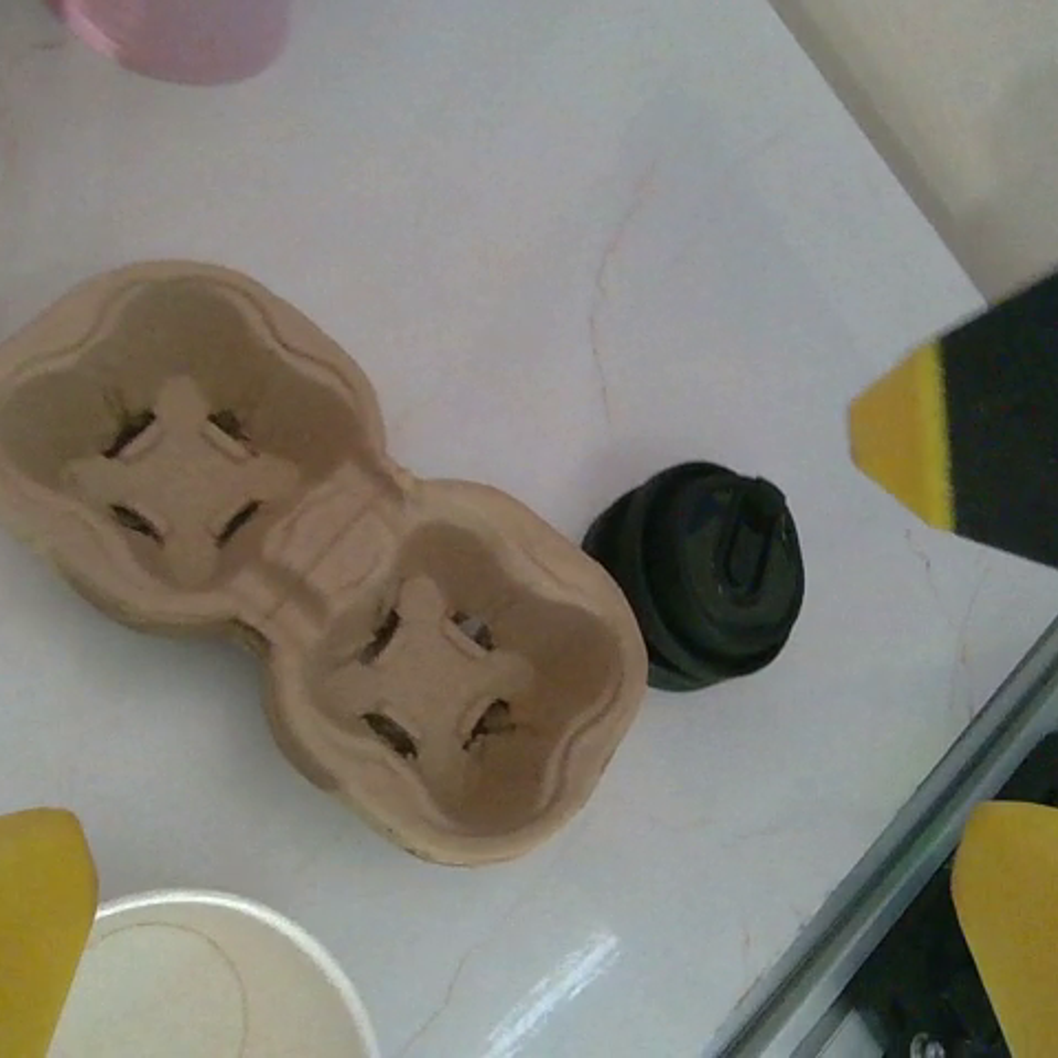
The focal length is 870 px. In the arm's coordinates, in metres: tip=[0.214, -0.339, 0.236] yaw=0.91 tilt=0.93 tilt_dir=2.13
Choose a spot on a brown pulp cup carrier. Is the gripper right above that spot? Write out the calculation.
Brown pulp cup carrier: at (170, 435)
Spot straight below the gripper: (242, 882)
Gap right in the image ≈ -0.043 m
Gap up in the image ≈ 0.140 m
Image right, in the arm's axes = (cos(yaw), sin(yaw)) = (cos(0.91), sin(0.91)) = (0.614, 0.790)
Image up, in the arm's axes = (-sin(yaw), cos(yaw)) = (-0.790, 0.614)
Move = gap right * image right + gap up * image up = -0.043 * (0.614, 0.790) + 0.140 * (-0.790, 0.614) = (-0.137, 0.052) m
Goal = tip + move = (0.214, -0.339) + (-0.137, 0.052) = (0.077, -0.287) m
Length of the move = sqrt((-0.137)^2 + 0.052^2) = 0.147 m
Lined up (within 0.02 m)? 0.147 >= 0.02, so no
